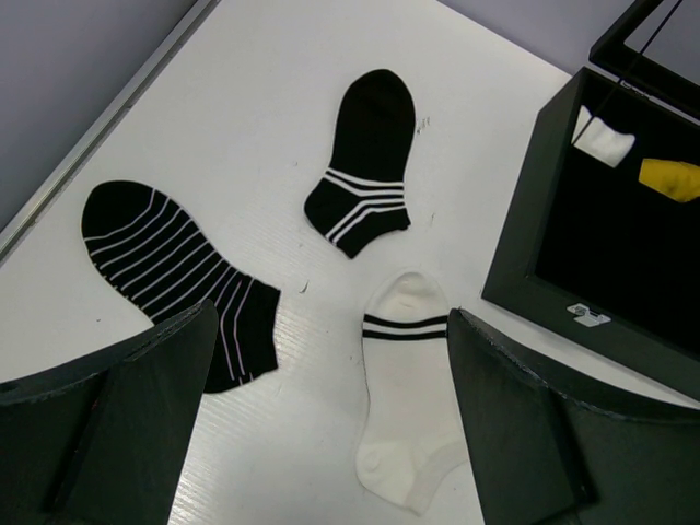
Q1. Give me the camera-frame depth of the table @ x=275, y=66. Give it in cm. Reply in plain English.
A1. In this image, the depth of the table @ x=275, y=66 is roughly 43.7 centimetres.

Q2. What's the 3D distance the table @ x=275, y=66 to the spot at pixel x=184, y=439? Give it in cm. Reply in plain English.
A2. The table @ x=275, y=66 and the spot at pixel x=184, y=439 are 40.6 centimetres apart.

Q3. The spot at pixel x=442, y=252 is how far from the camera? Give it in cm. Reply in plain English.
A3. The spot at pixel x=442, y=252 has a depth from the camera of 41.3 centimetres.

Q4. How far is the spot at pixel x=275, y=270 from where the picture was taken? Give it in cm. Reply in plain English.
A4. From the viewpoint of this photo, the spot at pixel x=275, y=270 is 37.7 centimetres away.

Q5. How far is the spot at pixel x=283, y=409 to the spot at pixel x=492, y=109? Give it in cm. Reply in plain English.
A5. The spot at pixel x=283, y=409 and the spot at pixel x=492, y=109 sit about 38.2 centimetres from each other.

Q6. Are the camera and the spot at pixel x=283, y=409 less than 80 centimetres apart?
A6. yes

